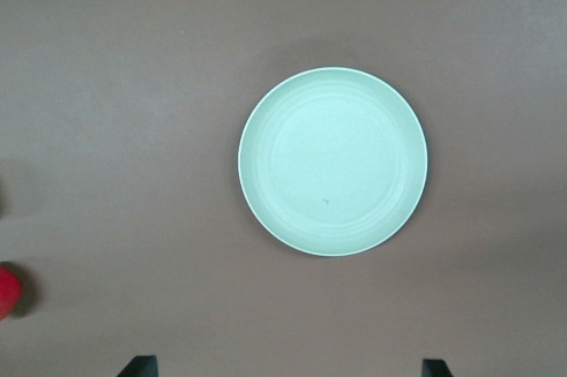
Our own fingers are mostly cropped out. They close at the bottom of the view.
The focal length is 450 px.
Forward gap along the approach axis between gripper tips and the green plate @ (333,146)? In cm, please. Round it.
40 cm
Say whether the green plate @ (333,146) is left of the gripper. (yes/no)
No
